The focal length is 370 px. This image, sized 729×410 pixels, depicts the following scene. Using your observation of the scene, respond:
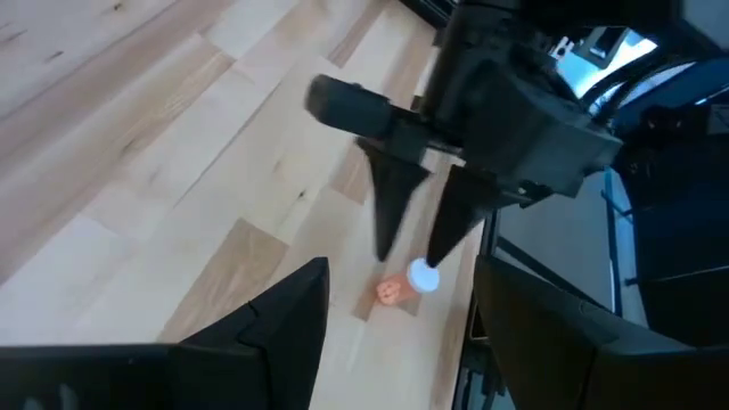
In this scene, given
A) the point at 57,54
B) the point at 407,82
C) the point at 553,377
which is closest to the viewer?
the point at 553,377

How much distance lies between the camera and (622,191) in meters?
2.503

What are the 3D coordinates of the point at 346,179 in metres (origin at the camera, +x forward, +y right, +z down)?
(0.367, -0.021, -0.029)

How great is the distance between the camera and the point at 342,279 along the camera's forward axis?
0.317 m

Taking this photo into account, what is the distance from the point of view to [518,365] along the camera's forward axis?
8.1 cm

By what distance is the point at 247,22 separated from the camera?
0.393 meters

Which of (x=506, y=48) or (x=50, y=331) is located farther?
(x=50, y=331)

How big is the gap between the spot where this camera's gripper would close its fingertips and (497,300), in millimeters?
29

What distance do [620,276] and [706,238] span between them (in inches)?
16.47

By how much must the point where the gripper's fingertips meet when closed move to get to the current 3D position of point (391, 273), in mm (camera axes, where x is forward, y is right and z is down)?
(233, 11, 41)

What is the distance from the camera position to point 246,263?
28.5 cm

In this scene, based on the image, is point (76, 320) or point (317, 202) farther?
point (317, 202)

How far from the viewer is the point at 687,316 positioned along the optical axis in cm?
166.3

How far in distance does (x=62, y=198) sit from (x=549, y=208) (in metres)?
2.143

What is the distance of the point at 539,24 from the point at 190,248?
0.263m

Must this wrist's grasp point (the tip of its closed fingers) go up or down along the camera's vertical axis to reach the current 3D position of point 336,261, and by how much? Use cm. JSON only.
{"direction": "down", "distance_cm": 2.7}

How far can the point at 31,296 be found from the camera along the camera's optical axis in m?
0.216

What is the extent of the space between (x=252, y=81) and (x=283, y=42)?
0.247 ft

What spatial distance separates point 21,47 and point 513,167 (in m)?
0.357

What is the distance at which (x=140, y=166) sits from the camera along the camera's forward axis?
278 mm

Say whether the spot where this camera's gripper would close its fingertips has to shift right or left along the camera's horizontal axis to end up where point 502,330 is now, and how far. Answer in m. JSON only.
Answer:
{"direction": "right", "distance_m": 0.022}

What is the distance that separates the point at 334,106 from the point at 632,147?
667mm

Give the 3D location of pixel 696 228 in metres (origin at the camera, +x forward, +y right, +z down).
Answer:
(1.881, 1.693, 0.101)

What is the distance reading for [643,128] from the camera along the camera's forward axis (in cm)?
62.2

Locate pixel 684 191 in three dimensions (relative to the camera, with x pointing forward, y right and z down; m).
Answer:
(2.070, 1.793, -0.096)

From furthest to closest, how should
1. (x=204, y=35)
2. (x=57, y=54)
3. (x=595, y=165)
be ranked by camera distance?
(x=204, y=35) > (x=57, y=54) > (x=595, y=165)

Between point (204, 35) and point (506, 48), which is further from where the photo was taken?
point (204, 35)
